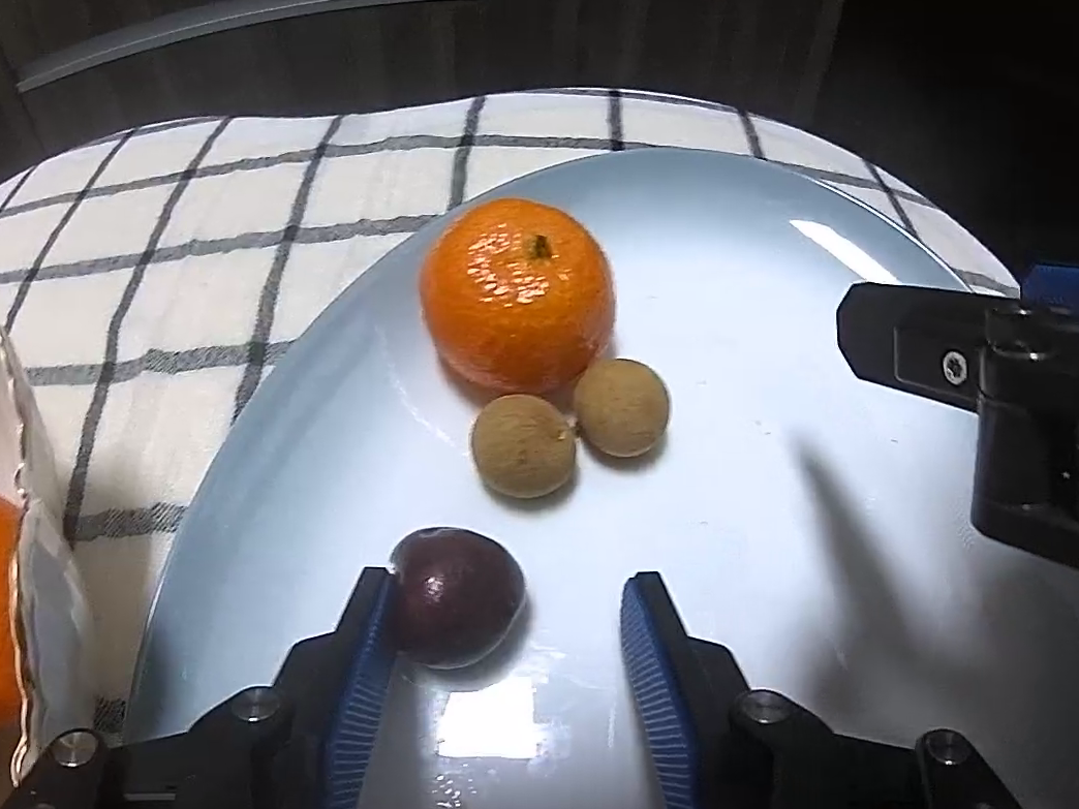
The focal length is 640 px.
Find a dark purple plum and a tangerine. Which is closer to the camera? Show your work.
Dark purple plum: pixel (457, 581), depth ≈ 11.5 cm
Tangerine: pixel (515, 282), depth ≈ 13.6 cm
Depths: 11.5 < 13.6
Closer to the camera: dark purple plum
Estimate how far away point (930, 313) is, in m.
0.09
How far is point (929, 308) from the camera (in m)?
0.09
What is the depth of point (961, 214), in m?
0.45
